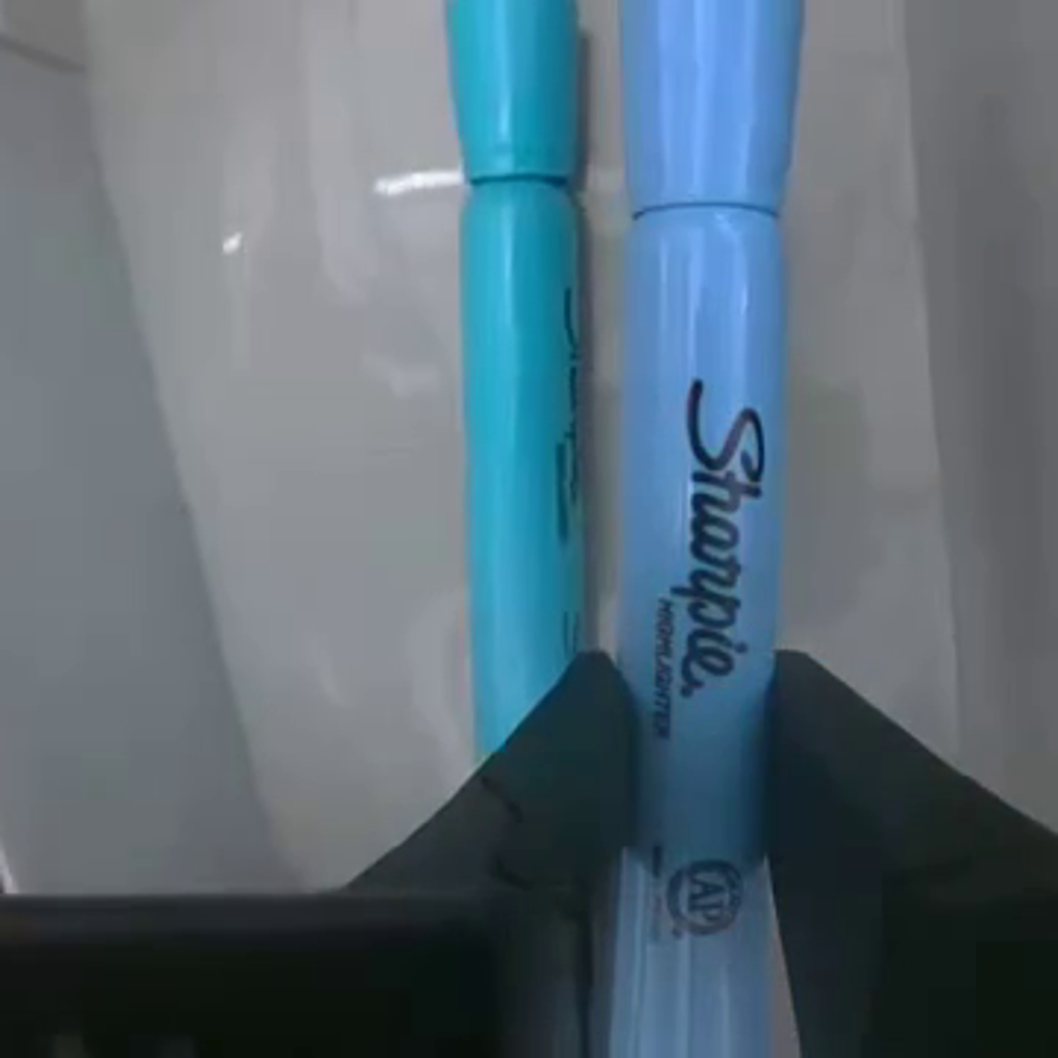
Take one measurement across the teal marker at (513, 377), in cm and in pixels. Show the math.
True size ≈ 1.6 cm
Endpoints: (466, 379), (581, 375)
Apparent size = sqrt((581 - 466)^2 + (379 - 375)^2) = 115 px
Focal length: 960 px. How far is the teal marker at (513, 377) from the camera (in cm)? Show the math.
Depth = focal length * true size / apparent size = 960 * 1.6 / 115 = 13.4 cm
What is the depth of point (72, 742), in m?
0.128
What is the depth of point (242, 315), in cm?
15.2
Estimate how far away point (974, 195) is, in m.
0.124
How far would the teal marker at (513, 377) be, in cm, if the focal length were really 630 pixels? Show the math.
Depth = focal length * true size / apparent size = 630 * 1.6 / 115 = 8.8 cm
